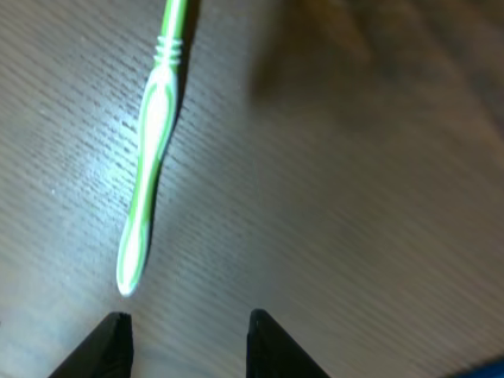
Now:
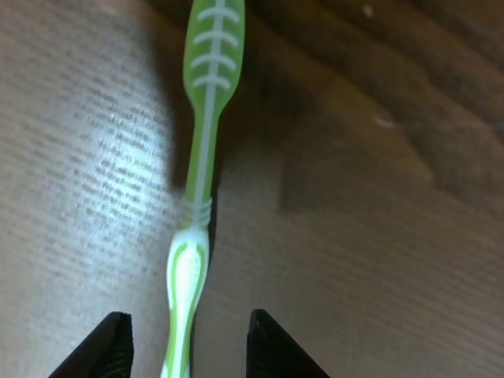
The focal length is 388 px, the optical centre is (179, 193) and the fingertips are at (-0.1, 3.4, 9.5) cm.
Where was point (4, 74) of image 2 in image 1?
out of view
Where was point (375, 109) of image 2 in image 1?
out of view
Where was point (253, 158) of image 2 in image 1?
[224, 22]
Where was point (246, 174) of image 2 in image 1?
[216, 36]
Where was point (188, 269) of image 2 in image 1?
[157, 114]
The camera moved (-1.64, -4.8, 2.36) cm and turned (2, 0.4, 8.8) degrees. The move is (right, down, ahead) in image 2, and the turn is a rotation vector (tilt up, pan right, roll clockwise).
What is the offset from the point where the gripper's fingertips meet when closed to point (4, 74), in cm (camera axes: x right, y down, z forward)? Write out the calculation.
Match in image 1: out of view, so can't triangulate
Depth ≈ 11.0 cm
Right of the camera = (x − centre x) × depth / focal length = (4 − 179) × 11.0 / 388 = -5.0 cm
Down from the camera = (y − centre y) × depth / focal length = (74 − 193) × 11.0 / 388 = -3.4 cm
Offset = (right, down, depth) − fingertips = (-5.0, -3.4, 11.0) − (-0.1, 3.4, 9.5) = (-4.9, -6.8, 1.5) cm
Is that point where the fingertips would close? no
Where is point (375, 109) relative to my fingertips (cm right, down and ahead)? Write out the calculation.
Match in image 1: out of view, so can't triangulate
Depth ≈ 10.6 cm
Right of the camera = (x − centre x) × depth / focal length = (375 − 179) × 10.6 / 388 = 5.4 cm
Down from the camera = (y − centre y) × depth / focal length = (109 − 193) × 10.6 / 388 = -2.3 cm
Offset = (right, down, depth) − fingertips = (5.4, -2.3, 10.6) − (-0.1, 3.4, 9.5) = (5.5, -5.7, 1.1) cm
Is that point where the fingertips would close? no
